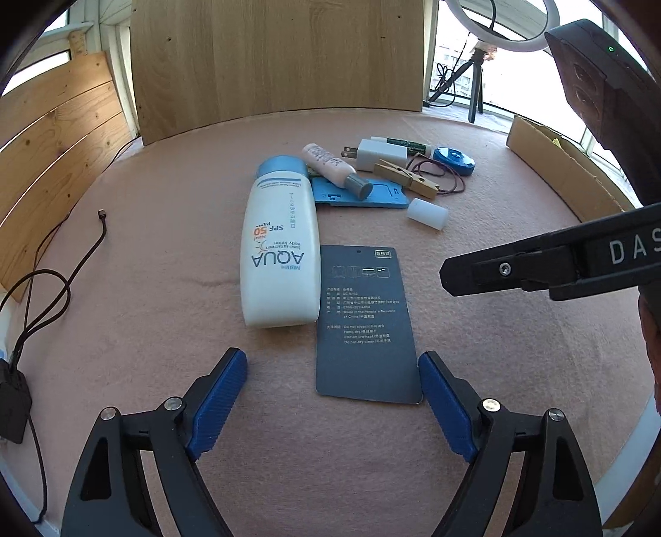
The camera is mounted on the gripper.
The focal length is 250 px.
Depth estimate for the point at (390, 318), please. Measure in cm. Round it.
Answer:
13cm
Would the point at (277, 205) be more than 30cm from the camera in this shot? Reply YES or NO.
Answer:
NO
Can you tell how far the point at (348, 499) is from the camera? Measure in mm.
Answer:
79mm
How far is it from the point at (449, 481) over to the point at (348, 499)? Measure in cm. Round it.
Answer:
5cm
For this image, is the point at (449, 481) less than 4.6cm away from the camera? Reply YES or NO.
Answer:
NO
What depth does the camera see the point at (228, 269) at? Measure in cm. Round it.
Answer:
15cm
